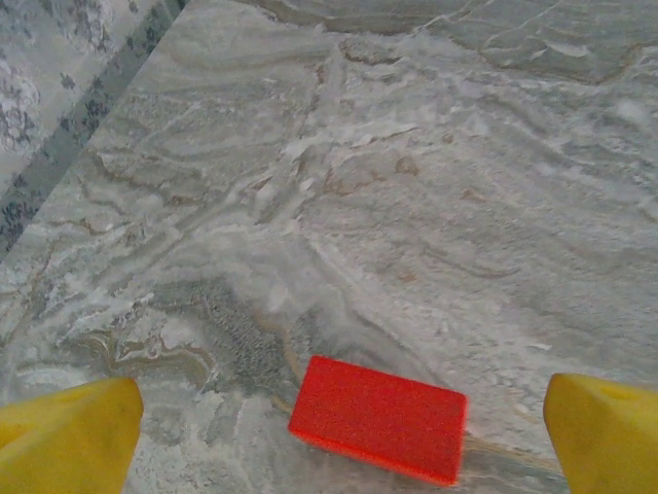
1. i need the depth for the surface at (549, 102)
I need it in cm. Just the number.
26
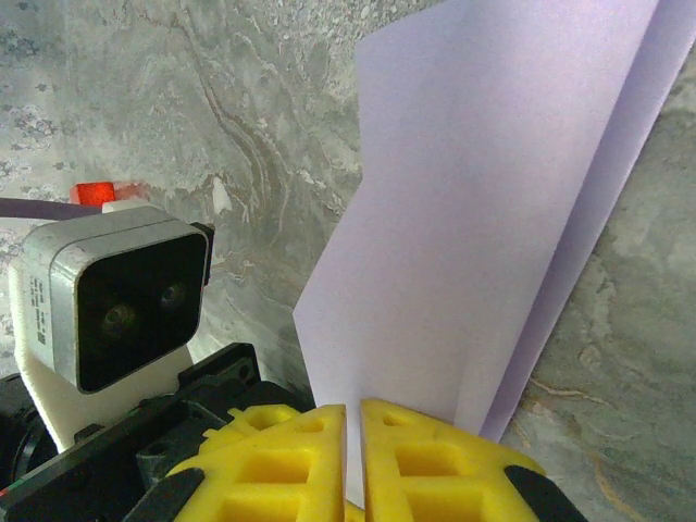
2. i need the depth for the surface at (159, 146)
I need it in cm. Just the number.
26
